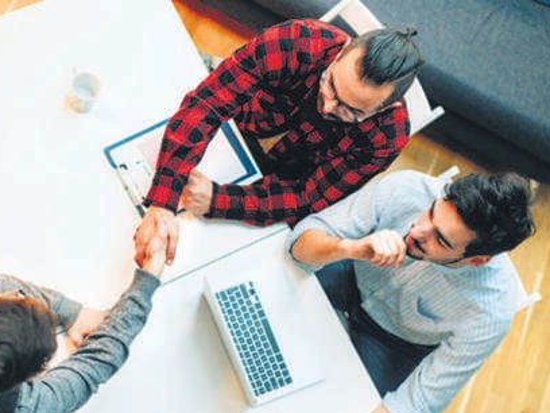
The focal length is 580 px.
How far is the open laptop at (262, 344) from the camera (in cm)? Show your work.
Opposite edges: (232, 266), (284, 396)
Physical span ≈ 32.5 cm
Span in pixels = √((284 − 232)² + (396 − 266)²) = 140 px
Distance from the camera = focal length × physical span ÷ span in pixels = 580 × 32.5 ÷ 140 = 134.6 cm
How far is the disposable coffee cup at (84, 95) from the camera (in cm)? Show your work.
Opposite edges: (90, 72), (75, 112)
Physical span ≈ 10.6 cm
Span in pixels = √((90 − 75)² + (112 − 72)²) = 43 px
Distance from the camera = focal length × physical span ÷ span in pixels = 580 × 10.6 ÷ 43 = 143.0 cm
